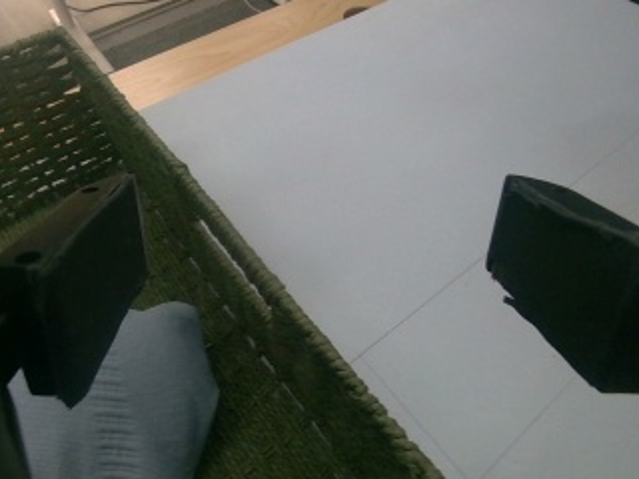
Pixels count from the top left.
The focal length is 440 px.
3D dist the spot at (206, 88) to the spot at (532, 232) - 39 cm
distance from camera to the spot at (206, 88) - 42 cm
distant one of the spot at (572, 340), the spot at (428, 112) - the spot at (428, 112)
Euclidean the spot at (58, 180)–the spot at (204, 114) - 14 cm
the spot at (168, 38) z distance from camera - 155 cm
